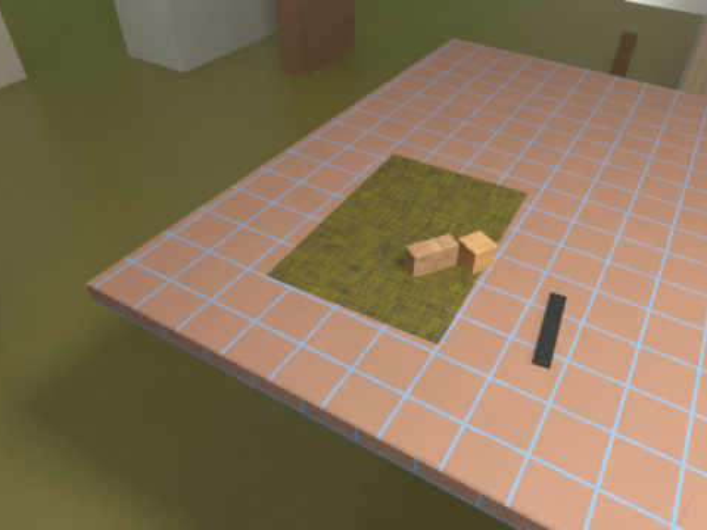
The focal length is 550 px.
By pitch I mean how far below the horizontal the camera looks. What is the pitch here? roughly 41°
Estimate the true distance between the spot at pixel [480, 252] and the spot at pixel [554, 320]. roughly 108 mm
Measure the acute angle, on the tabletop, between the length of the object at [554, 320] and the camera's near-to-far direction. roughly 26°
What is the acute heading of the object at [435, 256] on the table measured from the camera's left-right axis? roughly 23°
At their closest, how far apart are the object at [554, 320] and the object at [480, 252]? roughly 72 mm
